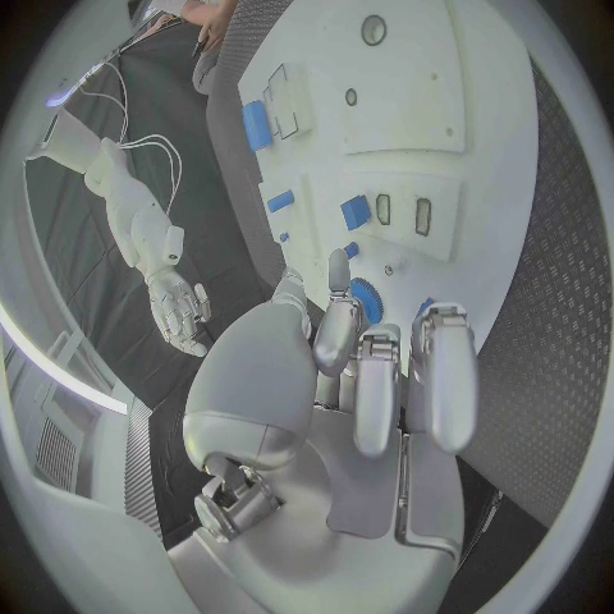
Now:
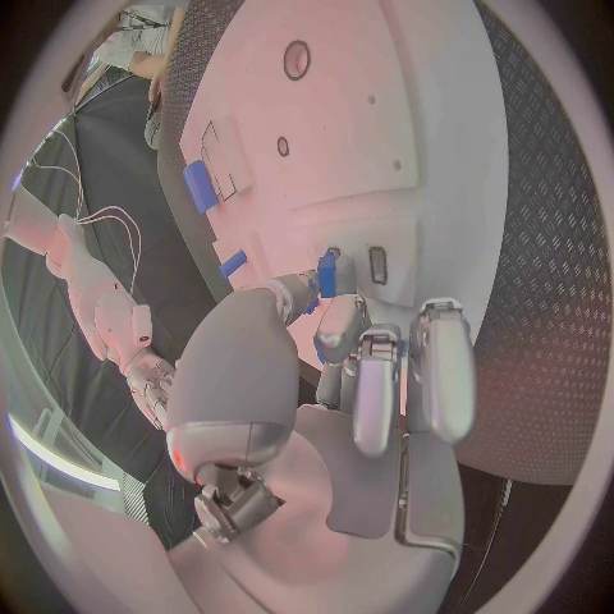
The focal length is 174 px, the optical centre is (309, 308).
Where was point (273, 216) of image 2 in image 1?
[328, 160]
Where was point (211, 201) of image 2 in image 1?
[266, 140]
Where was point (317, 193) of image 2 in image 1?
[377, 143]
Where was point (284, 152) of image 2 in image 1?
[352, 102]
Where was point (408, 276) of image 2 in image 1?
[448, 232]
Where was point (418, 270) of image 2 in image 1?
[457, 229]
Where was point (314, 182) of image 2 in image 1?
[375, 132]
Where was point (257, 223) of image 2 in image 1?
[311, 165]
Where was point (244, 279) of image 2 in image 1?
[287, 221]
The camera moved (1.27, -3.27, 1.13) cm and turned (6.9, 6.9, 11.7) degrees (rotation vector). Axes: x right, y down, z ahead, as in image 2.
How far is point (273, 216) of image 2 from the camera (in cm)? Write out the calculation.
Match in image 1: (328, 160)
Lens distortion: too large to triangulate
Depth by eye ~ 16.2 cm
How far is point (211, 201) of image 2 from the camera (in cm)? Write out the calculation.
Match in image 1: (266, 140)
Lens distortion: too large to triangulate
Depth by eye ~ 20.5 cm
